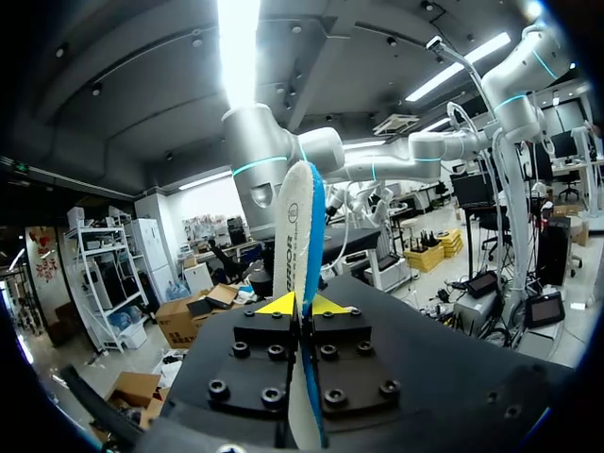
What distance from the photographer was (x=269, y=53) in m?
2.04

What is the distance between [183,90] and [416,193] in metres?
6.19

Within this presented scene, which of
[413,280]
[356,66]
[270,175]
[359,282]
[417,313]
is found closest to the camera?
[270,175]

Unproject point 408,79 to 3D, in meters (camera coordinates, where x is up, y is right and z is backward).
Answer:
(3.134, 2.303, -3.125)

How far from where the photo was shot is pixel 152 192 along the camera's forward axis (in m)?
3.84

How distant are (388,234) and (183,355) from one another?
2353mm

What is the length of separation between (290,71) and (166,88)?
1981 millimetres

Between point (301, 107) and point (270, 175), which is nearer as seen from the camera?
point (270, 175)

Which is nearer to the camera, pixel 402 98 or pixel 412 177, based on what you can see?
pixel 412 177

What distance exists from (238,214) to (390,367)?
489.1 centimetres

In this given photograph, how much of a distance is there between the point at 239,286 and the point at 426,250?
7.031 ft

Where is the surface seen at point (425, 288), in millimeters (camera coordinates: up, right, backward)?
(-692, 1253, -1704)

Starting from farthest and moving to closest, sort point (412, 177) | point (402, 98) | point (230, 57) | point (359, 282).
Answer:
point (402, 98) > point (230, 57) > point (359, 282) > point (412, 177)

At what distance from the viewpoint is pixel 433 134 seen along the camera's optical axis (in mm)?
545

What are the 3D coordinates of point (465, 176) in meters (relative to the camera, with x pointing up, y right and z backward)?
(0.345, 1.253, -1.140)

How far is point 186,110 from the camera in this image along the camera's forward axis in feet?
8.76

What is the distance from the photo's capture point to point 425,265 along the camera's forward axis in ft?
6.57

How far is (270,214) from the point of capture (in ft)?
0.96

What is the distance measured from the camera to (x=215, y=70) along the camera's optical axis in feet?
6.65

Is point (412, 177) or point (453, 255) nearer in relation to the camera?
point (412, 177)

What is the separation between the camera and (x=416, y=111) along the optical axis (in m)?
4.10

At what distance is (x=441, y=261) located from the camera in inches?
81.98

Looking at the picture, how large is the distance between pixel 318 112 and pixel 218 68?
9.372 ft
